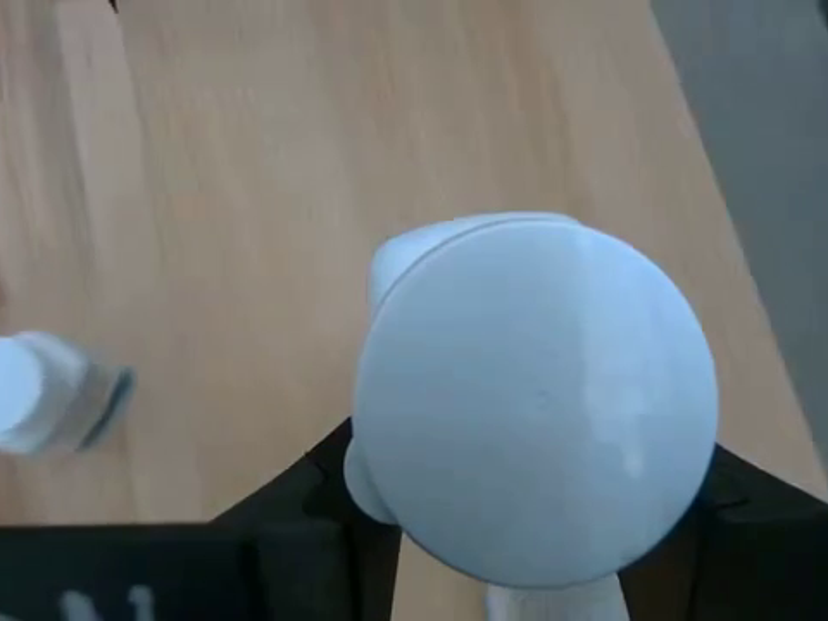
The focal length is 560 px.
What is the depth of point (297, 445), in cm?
16.6
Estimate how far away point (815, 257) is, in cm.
114.8
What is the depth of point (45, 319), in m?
0.302
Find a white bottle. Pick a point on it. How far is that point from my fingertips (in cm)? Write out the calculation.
Where the fingertips would meet: pixel (488, 411), depth ≈ 10.9 cm
White bottle: pixel (30, 397), depth ≈ 21.7 cm
Forward = object depth - fingertip depth = 21.7 - 10.9 = 10.8 cm
Right of the fingertips ≈ -16.9 cm
Down from the fingertips ≈ 1.3 cm
Straight-line distance = sqrt(forward^2 + right^2 + down^2) = sqrt(10.8^2 + (-16.9)^2 + 1.3^2) = 20.1 cm
